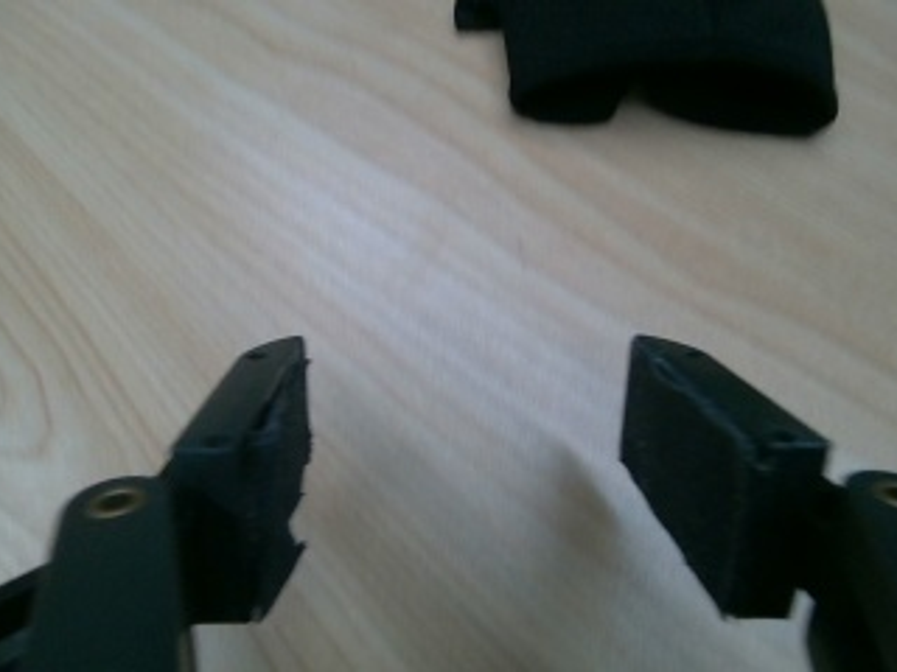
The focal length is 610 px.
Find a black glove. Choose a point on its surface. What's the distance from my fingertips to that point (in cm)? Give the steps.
Where the fingertips would meet: at (462, 371), depth: about 11.2 cm
Black glove: at (676, 49), depth: about 14.8 cm
Ahead = object depth - fingertip depth = 14.8 - 11.2 = 3.6 cm
Right of the fingertips: about 5.5 cm
Down from the fingertips: about -7.7 cm
Distance = sqrt(ahead^2 + right^2 + down^2) = sqrt(3.6^2 + 5.5^2 + (-7.7)^2) = 10.1 cm
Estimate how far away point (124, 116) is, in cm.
16.3
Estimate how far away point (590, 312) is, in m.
0.14
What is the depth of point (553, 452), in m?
0.12
